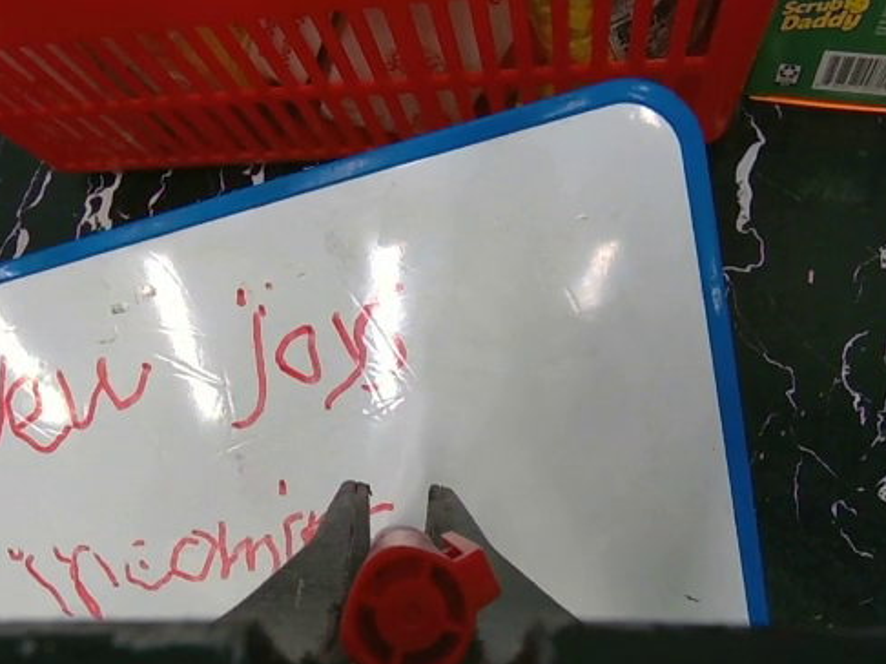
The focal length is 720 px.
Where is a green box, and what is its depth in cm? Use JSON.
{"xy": [857, 37], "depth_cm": 28.9}
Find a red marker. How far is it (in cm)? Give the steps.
Pixel: (416, 599)
Edges: (358, 578), (472, 631)
Size in pixels = sqrt((472 - 358)**2 + (631 - 578)**2) = 126 px
Real size ~ 1.4 cm
Depth = focal length * real size / size in pixels = 720 * 1.4 / 126 = 8.0 cm
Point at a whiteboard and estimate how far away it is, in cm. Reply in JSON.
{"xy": [121, 416], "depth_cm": 22.8}
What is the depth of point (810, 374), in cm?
29.1
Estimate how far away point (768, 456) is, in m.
0.285
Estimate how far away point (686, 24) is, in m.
0.255
